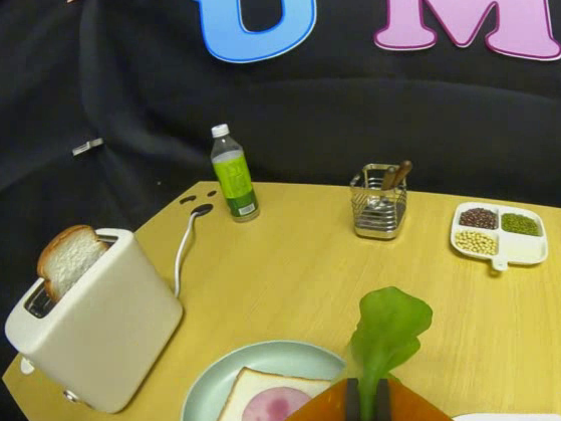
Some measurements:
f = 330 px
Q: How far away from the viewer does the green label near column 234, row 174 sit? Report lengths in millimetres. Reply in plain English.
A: Around 624 millimetres.
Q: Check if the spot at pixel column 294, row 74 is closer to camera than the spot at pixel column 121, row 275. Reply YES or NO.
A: NO
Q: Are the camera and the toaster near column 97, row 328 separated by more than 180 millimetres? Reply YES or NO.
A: YES
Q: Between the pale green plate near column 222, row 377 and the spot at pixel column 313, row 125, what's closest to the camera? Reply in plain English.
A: That's the pale green plate near column 222, row 377.
